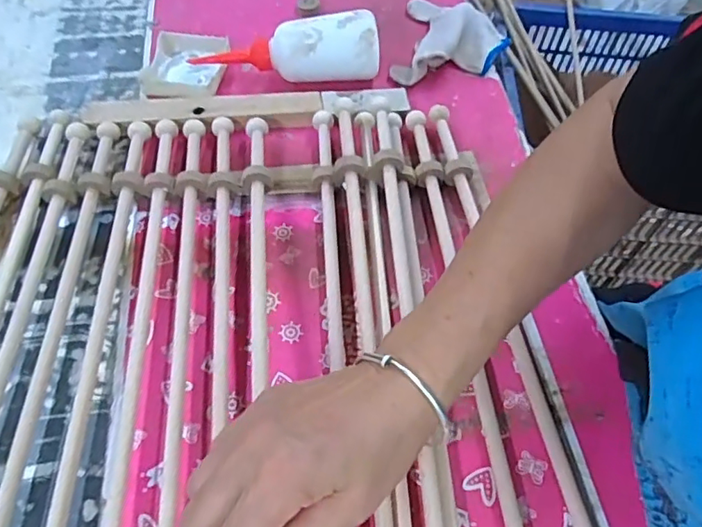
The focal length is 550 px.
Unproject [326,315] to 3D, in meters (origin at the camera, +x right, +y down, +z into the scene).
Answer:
(-0.018, 0.038, 0.401)

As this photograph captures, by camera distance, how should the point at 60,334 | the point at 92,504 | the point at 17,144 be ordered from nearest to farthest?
the point at 92,504, the point at 60,334, the point at 17,144

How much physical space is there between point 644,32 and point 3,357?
3.848 feet

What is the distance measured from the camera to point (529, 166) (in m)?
0.325

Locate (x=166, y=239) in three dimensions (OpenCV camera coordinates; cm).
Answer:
(-14.4, -1.9, 43.4)

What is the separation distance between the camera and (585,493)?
340 mm

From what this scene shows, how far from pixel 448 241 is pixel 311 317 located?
0.123 meters

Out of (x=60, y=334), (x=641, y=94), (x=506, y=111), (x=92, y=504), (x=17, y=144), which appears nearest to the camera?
(x=641, y=94)

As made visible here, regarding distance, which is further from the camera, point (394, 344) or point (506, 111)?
point (506, 111)

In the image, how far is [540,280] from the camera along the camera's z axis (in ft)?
0.962

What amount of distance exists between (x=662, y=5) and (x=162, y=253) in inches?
55.31

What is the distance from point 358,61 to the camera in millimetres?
502

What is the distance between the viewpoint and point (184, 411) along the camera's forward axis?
0.362 metres

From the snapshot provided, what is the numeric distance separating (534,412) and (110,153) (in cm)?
39.4

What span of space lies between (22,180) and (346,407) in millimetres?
343

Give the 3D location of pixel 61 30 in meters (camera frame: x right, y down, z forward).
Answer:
(-0.294, -0.237, 0.563)

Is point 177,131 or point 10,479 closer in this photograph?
point 10,479

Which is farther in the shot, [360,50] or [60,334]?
[360,50]

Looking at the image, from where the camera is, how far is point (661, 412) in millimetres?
222

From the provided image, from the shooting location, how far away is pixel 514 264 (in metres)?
0.290

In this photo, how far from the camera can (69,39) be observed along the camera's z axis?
559mm

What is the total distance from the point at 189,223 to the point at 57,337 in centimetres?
12.5

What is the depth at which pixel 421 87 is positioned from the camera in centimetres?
53.5
